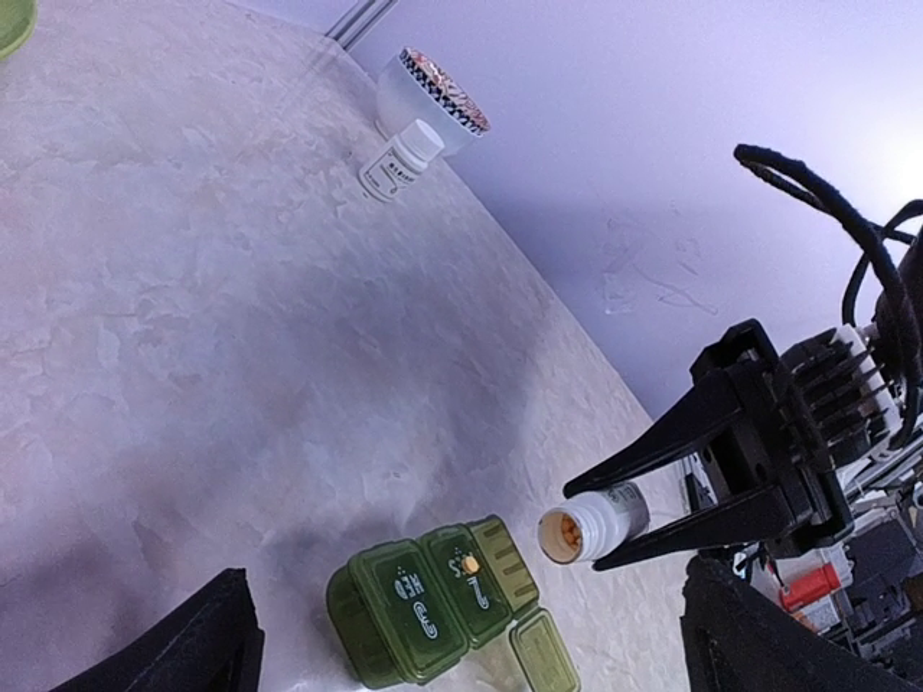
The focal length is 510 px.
1. Moving straight from the camera at a steady speed, which of the TUE lid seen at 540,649 or the small white bottle seen at 411,150 would be reached later?
the small white bottle
2. If the arm drove the camera straight at either of the TUE lid or the small white bottle seen at 411,150 at the same speed, which would leave less time to stop before impact?
the TUE lid
